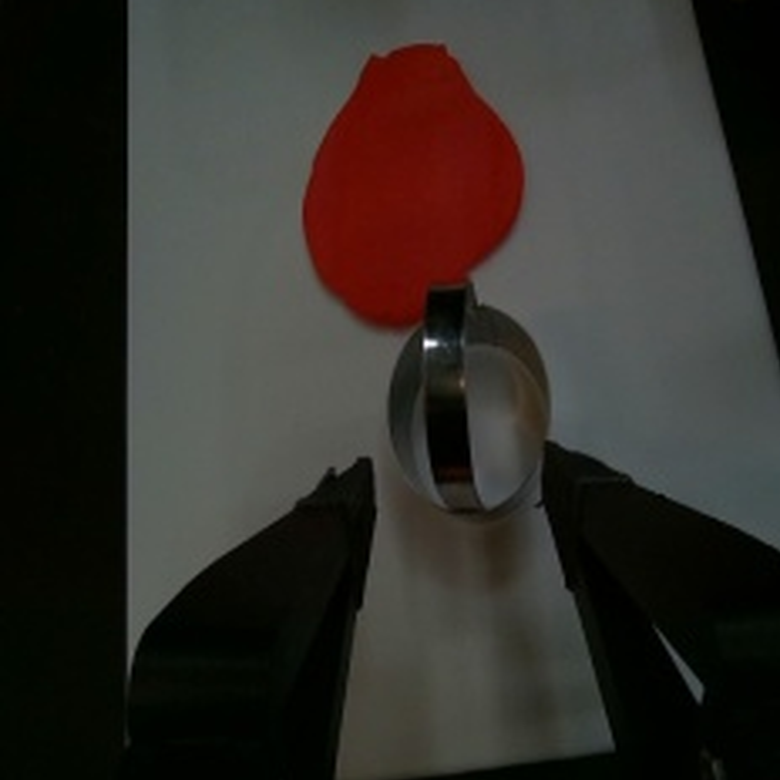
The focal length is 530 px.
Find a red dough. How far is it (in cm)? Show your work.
Location: (418, 179)
Endpoints: (335, 122), (481, 256)
Size in pixels = sqrt((481 - 335)^2 + (256 - 122)^2) = 198 px
Physical size ≈ 8.6 cm
Distance from the camera = focal length * physical size / size in pixels = 530 * 8.6 / 198 = 23.0 cm
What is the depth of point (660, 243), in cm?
21.4
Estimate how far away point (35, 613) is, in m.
0.249
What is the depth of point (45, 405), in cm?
27.0
